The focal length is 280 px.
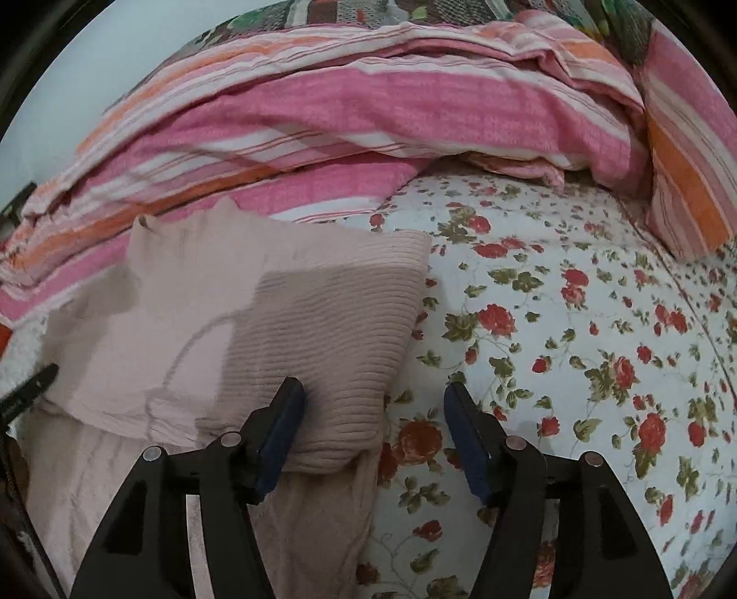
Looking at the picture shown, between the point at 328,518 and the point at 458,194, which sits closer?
the point at 328,518

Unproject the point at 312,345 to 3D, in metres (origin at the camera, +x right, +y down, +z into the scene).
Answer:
(-0.028, 0.014, 0.124)

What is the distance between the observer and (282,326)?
0.135 metres

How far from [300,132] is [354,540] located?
284 millimetres

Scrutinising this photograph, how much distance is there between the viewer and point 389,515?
0.266 feet

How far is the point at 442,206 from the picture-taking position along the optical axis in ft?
0.737

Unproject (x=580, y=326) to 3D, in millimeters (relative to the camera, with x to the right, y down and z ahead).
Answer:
(113, 7, 127)

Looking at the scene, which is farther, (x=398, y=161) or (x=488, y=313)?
(x=398, y=161)

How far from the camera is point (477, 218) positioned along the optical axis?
207 millimetres

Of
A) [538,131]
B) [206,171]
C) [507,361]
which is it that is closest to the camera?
[507,361]

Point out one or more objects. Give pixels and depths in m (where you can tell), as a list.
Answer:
- bedsheet (576, 346): 0.119 m
- striped pillow (691, 161)
- sweater (231, 323): 0.146 m

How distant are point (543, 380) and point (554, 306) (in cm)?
5.2

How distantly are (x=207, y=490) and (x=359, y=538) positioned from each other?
0.178 feet

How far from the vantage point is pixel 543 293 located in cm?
14.6

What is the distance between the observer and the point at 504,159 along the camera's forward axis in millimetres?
236

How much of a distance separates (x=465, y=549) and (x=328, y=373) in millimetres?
87

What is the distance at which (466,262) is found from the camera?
0.563 feet

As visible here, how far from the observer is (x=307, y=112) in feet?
0.637
